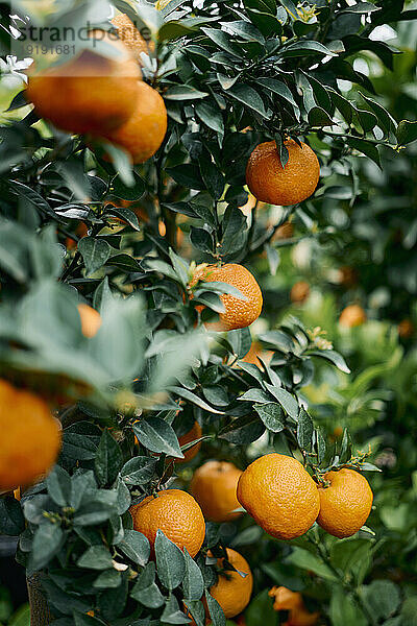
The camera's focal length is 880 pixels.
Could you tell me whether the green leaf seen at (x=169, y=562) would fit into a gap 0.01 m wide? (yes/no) No
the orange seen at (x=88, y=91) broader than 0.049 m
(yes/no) Yes
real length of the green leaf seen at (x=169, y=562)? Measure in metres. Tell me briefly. It's 0.043 m long.
